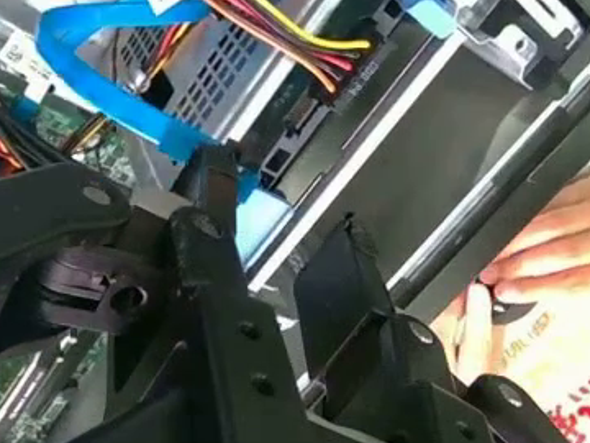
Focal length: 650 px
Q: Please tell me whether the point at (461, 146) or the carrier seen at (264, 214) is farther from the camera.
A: point at (461, 146)
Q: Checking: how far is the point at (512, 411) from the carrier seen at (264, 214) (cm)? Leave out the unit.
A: 11.2
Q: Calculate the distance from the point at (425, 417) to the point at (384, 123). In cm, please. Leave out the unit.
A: 13.1
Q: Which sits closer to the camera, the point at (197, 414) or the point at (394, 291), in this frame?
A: point at (197, 414)
